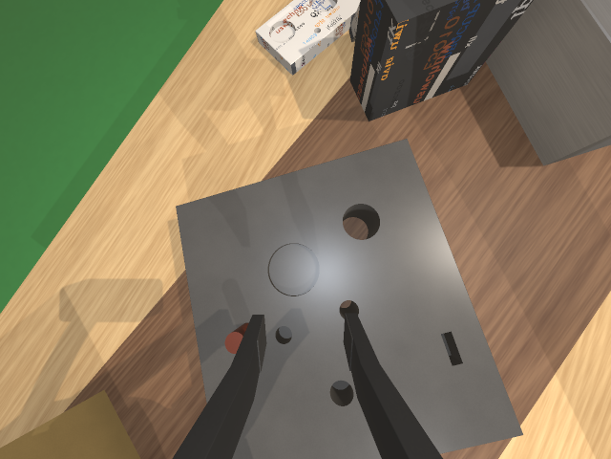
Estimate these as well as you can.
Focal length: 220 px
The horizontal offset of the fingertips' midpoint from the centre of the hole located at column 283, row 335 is 25 mm.
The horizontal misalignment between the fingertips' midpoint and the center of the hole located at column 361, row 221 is 77 mm.
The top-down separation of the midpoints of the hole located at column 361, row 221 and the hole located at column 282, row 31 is 235 mm.
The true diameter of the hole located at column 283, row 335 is 12 mm.
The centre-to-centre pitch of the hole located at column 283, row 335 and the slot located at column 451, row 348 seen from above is 114 mm.
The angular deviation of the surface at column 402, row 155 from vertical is 90 degrees.
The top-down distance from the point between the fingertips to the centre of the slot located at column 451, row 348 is 97 mm.
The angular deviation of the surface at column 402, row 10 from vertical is 90 degrees.
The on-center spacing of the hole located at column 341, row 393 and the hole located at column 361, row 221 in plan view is 120 mm.
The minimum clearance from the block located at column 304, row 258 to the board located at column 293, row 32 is 136 mm.
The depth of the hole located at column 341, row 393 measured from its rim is 20 mm.
